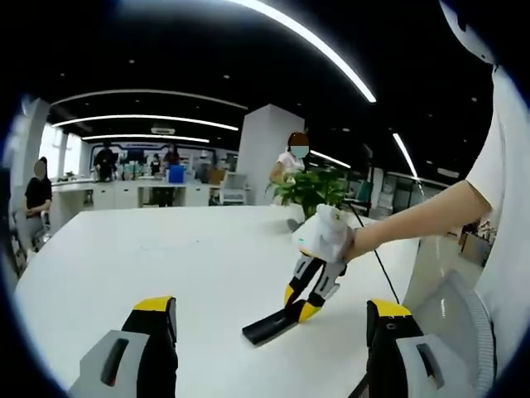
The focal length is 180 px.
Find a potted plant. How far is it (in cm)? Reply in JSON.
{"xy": [310, 188], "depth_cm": 76.4}
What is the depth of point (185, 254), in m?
0.467
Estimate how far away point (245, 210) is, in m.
1.184
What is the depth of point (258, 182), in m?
3.039
